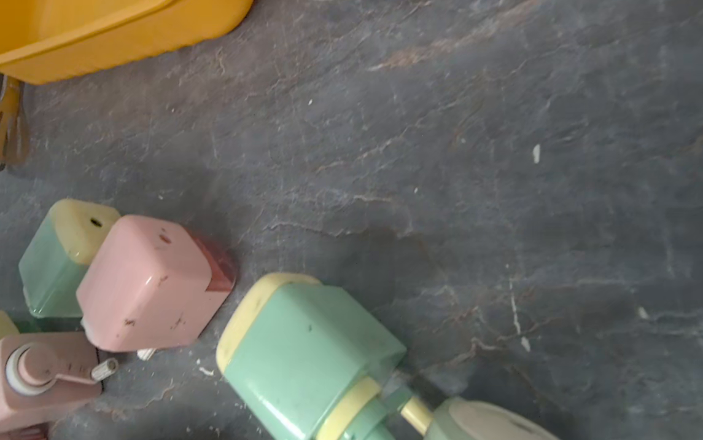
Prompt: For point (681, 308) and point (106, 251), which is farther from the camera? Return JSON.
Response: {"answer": "point (106, 251)"}

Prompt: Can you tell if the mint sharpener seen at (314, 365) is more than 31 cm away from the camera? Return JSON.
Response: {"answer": false}

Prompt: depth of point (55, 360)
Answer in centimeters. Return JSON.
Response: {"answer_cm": 28.1}

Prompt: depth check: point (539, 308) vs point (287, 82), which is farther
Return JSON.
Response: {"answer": "point (287, 82)"}

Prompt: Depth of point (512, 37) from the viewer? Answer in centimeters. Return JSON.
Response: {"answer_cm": 24.2}

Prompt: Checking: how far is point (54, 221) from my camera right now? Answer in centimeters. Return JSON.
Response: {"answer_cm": 25.6}

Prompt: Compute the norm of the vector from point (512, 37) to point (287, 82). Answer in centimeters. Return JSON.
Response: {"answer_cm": 14.5}

